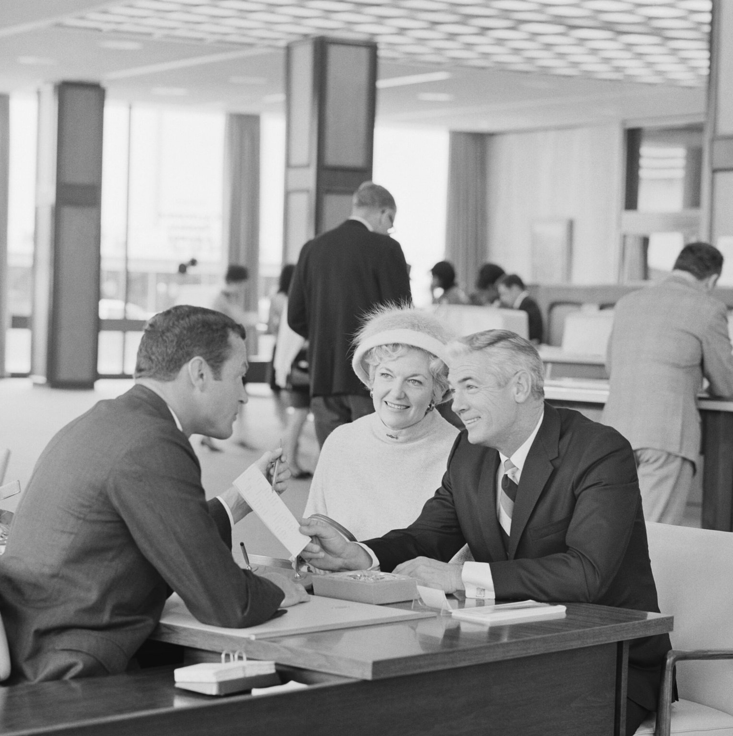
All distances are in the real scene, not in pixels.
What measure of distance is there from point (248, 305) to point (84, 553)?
18148 mm

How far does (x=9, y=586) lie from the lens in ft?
7.97

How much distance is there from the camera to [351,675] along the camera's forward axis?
2.11 meters

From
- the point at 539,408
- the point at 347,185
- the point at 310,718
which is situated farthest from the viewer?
the point at 347,185

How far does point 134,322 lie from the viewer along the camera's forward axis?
19998 mm

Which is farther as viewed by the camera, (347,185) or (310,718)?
(347,185)

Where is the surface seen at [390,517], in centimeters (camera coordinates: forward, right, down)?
(364, 6, 41)

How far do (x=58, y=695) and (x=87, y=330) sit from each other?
15.9 metres

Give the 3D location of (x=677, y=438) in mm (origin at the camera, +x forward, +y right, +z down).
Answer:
(6438, 1497, 339)

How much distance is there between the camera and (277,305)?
39.1ft

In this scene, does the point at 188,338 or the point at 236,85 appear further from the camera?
the point at 236,85

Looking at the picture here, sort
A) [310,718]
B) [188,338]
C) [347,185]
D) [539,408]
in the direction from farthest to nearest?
[347,185] → [539,408] → [188,338] → [310,718]

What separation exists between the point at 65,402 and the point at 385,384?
12.5 metres

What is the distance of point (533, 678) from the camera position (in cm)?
242

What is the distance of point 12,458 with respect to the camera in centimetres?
1055

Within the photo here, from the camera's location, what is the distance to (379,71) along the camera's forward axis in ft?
50.9

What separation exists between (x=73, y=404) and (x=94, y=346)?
7.77 ft

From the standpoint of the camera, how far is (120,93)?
61.3 feet

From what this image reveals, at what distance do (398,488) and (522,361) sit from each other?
774mm

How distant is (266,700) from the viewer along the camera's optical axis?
206cm

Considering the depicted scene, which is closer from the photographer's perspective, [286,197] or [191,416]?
[191,416]

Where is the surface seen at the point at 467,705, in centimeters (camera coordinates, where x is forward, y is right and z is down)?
(232, 17, 58)

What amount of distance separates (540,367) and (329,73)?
8685 millimetres
